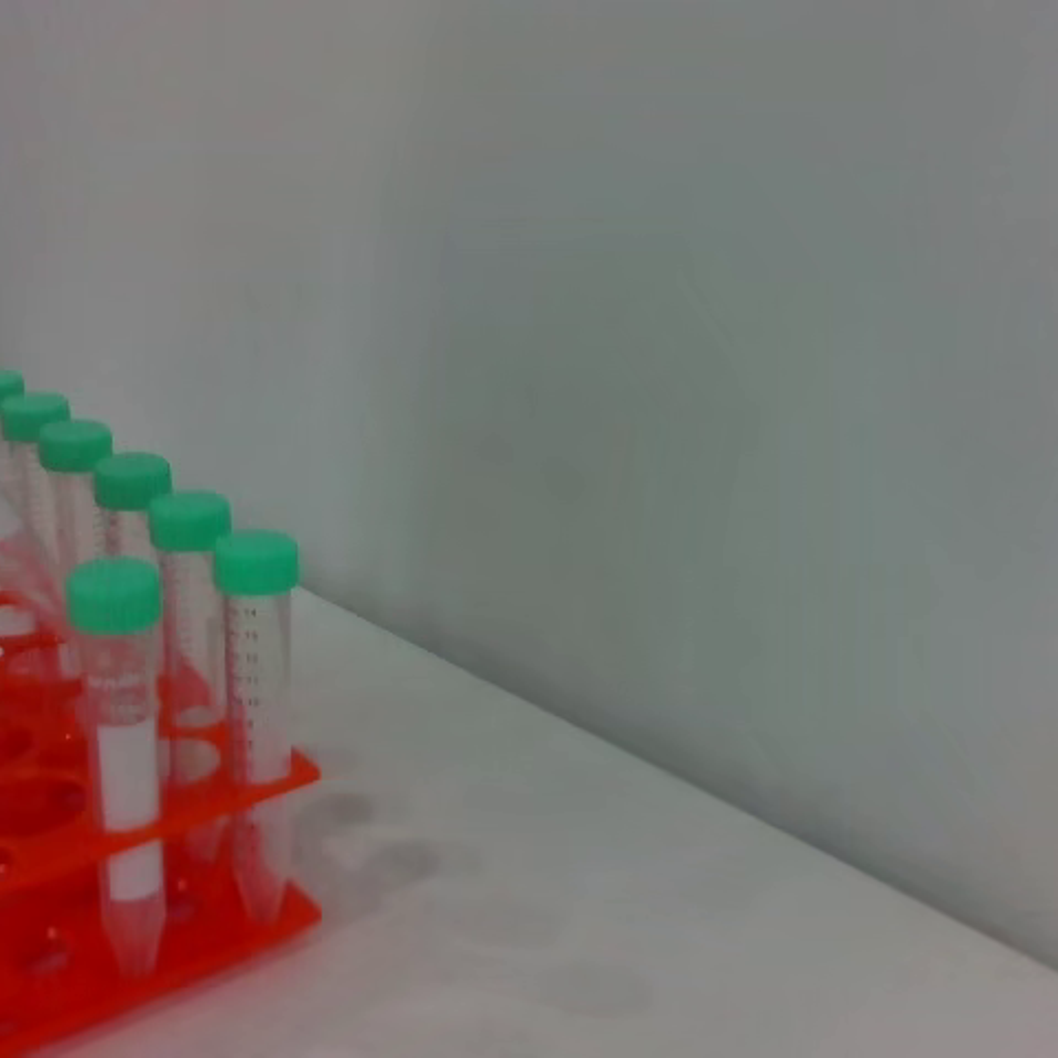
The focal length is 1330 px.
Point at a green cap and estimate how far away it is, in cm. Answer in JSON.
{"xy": [111, 594], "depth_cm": 31.7}
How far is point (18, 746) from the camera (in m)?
0.40
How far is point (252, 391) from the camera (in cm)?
60.6
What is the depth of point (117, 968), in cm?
36.5
